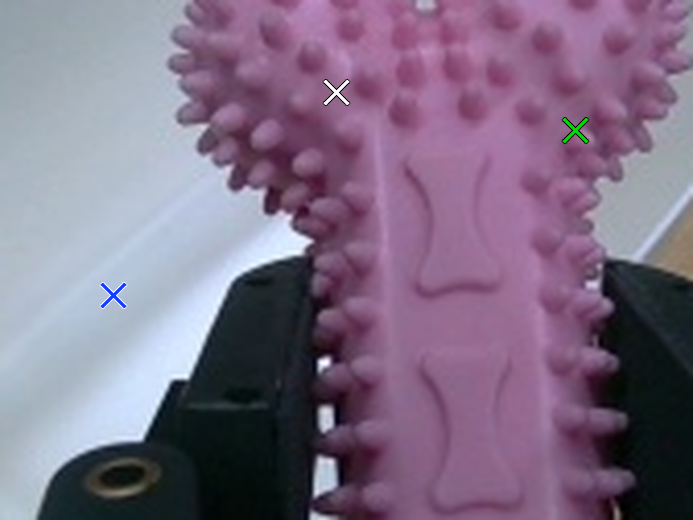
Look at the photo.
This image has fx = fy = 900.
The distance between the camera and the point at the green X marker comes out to 0.095 m.
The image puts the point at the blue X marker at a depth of 0.342 m.
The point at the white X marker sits 0.095 m from the camera.
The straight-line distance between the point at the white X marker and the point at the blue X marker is 0.264 m.
